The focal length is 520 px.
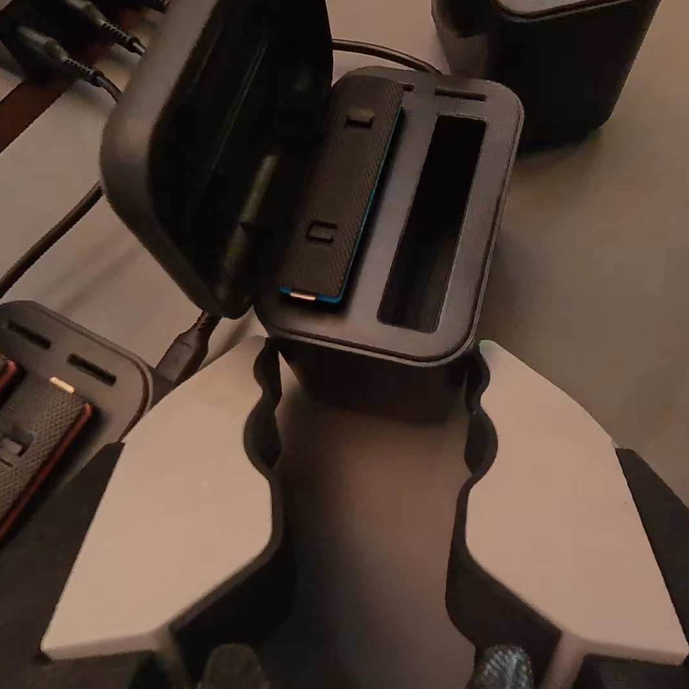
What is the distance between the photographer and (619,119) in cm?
17.9

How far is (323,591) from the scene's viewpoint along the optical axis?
0.131m

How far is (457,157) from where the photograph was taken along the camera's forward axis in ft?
0.422

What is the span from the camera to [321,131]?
0.404 ft

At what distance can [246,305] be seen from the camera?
114mm

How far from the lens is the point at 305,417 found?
151mm

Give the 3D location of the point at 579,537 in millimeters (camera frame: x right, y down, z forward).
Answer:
(34, 28, 71)

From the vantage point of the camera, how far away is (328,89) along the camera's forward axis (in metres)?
0.135

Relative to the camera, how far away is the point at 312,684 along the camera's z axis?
123 mm

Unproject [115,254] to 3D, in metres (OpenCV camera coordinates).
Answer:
(-0.076, -0.029, 0.184)

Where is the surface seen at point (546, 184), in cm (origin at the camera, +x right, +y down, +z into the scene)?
(6.8, -5.3, 17.3)

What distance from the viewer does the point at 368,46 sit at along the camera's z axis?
194mm
